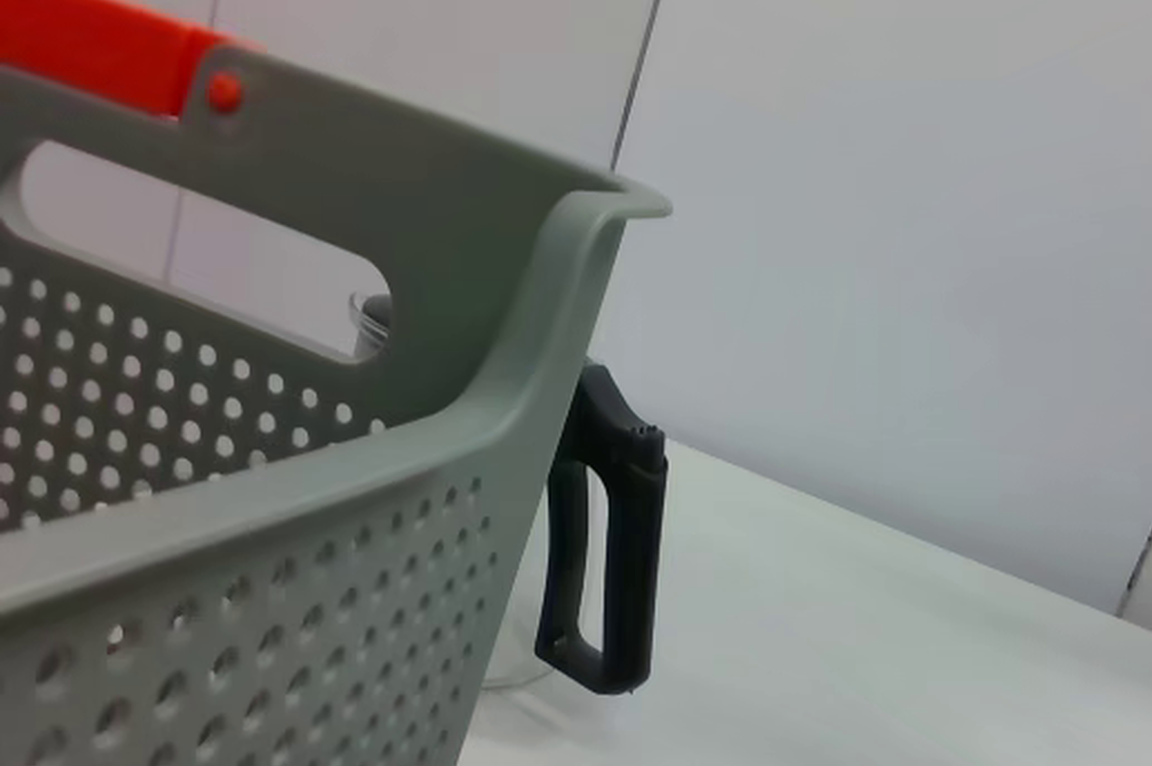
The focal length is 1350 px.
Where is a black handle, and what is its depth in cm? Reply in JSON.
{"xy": [607, 439], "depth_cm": 43.9}
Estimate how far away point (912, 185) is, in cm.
82.1
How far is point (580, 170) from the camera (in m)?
0.30
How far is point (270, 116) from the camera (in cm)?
32.4
